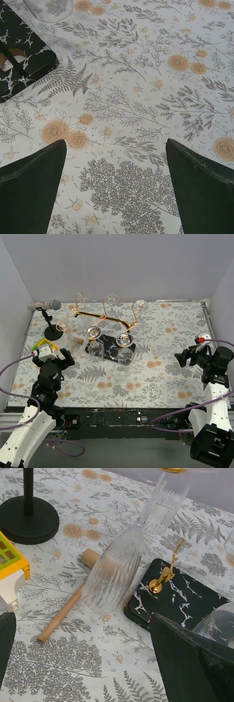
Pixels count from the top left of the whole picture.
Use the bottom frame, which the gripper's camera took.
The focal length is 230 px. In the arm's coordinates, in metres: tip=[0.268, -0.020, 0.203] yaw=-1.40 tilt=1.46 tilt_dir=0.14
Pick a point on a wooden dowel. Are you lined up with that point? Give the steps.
Wooden dowel: at (69, 604)
Where the gripper would land if lowered vertically: (51, 680)
Error right in the image ≈ 0.015 m
Error up in the image ≈ 0.107 m
Image right, in the arm's axes = (cos(yaw), sin(yaw)) = (cos(-1.40), sin(-1.40)) = (0.170, -0.985)
Image up, in the arm's axes = (-sin(yaw), cos(yaw)) = (0.985, 0.170)
Move = error right × image right + error up × image up = 0.015 × (0.170, -0.985) + 0.107 × (0.985, 0.170) = (0.108, 0.003) m
Goal = tip + move = (0.268, -0.020) + (0.108, 0.003) = (0.376, -0.017) m
Length of the move = √(0.108² + 0.003²) = 0.108 m
Lined up (within 0.02 m)? 0.108 ≥ 0.02, so no
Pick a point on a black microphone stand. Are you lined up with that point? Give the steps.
Black microphone stand: at (27, 519)
Where the gripper would land if lowered vertically: (51, 680)
Error right in the image ≈ -0.067 m
Error up in the image ≈ 0.268 m
Image right, in the arm's axes = (cos(yaw), sin(yaw)) = (cos(-1.40), sin(-1.40)) = (0.170, -0.985)
Image up, in the arm's axes = (-sin(yaw), cos(yaw)) = (0.985, 0.170)
Move = error right × image right + error up × image up = -0.067 × (0.170, -0.985) + 0.268 × (0.985, 0.170) = (0.253, 0.112) m
Goal = tip + move = (0.268, -0.020) + (0.253, 0.112) = (0.521, 0.092) m
Length of the move = √(0.253² + 0.112²) = 0.277 m
Lined up (within 0.02 m)? 0.277 ≥ 0.02, so no
